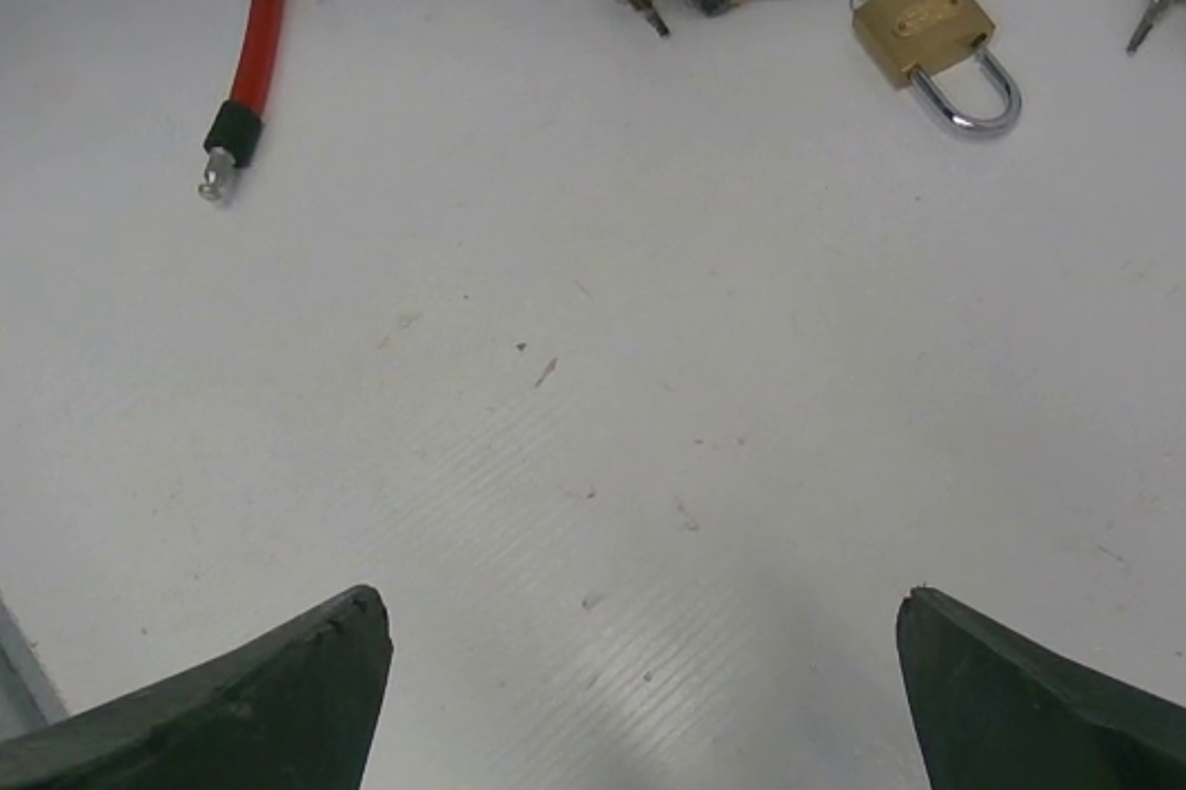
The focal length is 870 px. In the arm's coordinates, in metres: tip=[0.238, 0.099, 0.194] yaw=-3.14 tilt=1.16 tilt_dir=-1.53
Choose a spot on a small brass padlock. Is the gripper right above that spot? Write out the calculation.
Small brass padlock: pixel (920, 25)
Spot straight below the gripper: (694, 686)
Gap right in the picture ≈ 0.100 m
Gap up in the picture ≈ 0.277 m
Picture right, in the arm's axes = (cos(yaw), sin(yaw)) = (cos(-3.14), sin(-3.14)) = (-1.000, -0.002)
Picture up, in the arm's axes = (-sin(yaw), cos(yaw)) = (0.002, -1.000)
Move = gap right * picture right + gap up * picture up = 0.100 * (-1.000, -0.002) + 0.277 * (0.002, -1.000) = (-0.099, -0.277) m
Goal = tip + move = (0.238, 0.099) + (-0.099, -0.277) = (0.139, -0.178) m
Length of the move = sqrt((-0.099)^2 + (-0.277)^2) = 0.294 m
Lined up (within 0.02 m)? 0.294 >= 0.02, so no
